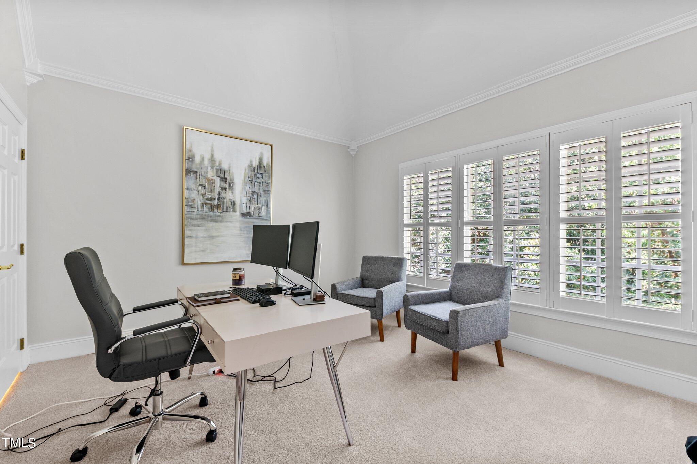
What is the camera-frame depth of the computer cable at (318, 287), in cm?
167.5
